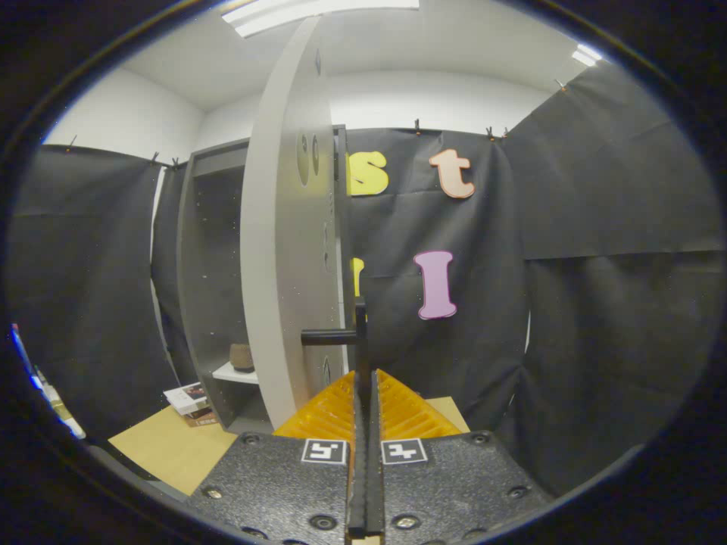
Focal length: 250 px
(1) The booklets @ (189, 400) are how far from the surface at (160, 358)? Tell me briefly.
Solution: Just about 530 millimeters.
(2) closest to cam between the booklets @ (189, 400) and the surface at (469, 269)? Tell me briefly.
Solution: Going with the booklets @ (189, 400).
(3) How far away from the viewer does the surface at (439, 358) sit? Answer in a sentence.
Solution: The depth is 974 millimeters.
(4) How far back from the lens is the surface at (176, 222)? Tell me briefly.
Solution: Close to 1004 millimeters.
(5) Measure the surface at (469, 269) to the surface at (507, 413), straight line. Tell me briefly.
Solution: Approximately 896 millimeters.
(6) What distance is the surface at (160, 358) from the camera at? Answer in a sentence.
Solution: It's about 896 millimeters away.
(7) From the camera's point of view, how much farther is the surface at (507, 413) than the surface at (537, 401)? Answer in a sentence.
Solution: Depth difference is 173 millimeters.
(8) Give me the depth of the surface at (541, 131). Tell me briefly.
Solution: Close to 623 millimeters.
